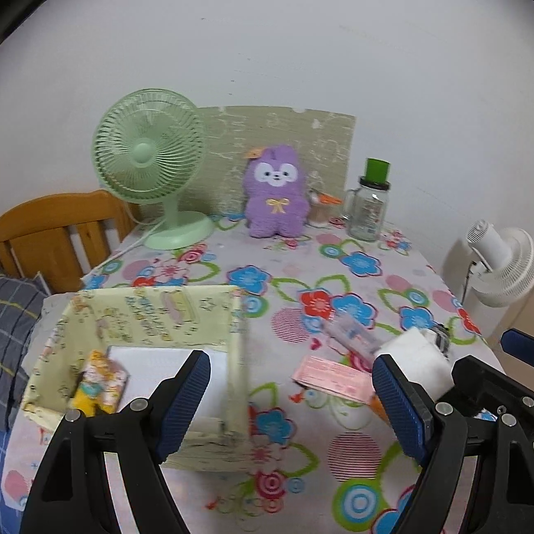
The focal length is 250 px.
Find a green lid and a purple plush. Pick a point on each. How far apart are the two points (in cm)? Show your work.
Green lid: at (377, 171), depth ≈ 46.9 cm
Purple plush: at (277, 194), depth ≈ 49.9 cm
Difference in the image plane ≈ 21.6 cm
Depth difference = 49.9 − 46.9 = 3.0 cm
Total distance = √(difference in the image plane² + depth difference²) = √(21.6² + 3.0²) = 21.8 cm
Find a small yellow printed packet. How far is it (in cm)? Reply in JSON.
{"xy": [100, 383], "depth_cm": 18.6}
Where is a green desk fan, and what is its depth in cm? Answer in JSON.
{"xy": [150, 164], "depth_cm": 33.3}
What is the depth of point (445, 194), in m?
0.64
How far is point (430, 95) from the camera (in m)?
0.45
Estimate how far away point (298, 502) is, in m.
0.16
